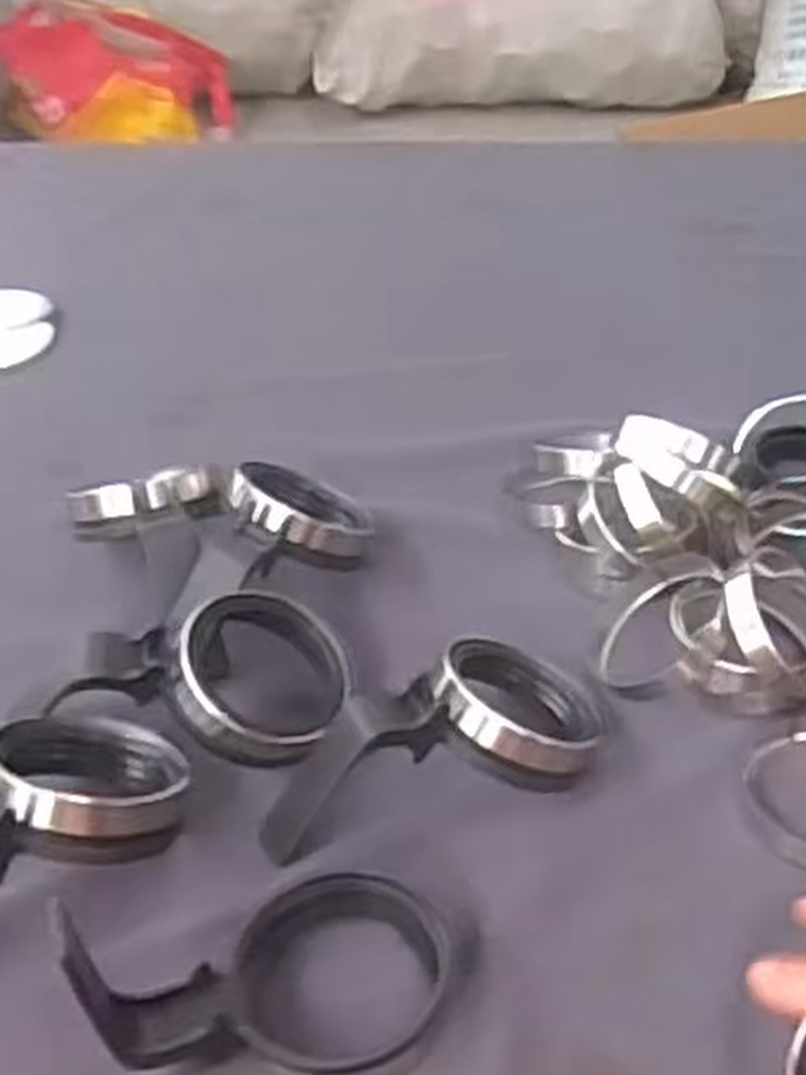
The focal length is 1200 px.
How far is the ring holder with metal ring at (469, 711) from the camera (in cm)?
46.2
